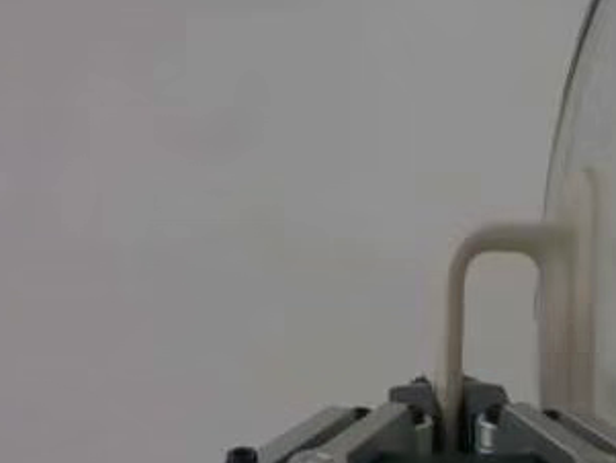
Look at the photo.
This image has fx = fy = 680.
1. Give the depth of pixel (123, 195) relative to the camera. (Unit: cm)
63.9cm from the camera.
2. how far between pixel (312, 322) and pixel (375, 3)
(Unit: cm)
Straight line: 29.0cm.
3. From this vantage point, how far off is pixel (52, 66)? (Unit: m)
0.645m or so.
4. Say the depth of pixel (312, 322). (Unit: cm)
The camera is 61.0cm from pixel (312, 322).
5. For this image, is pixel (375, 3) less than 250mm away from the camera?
No.
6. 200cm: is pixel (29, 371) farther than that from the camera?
No.
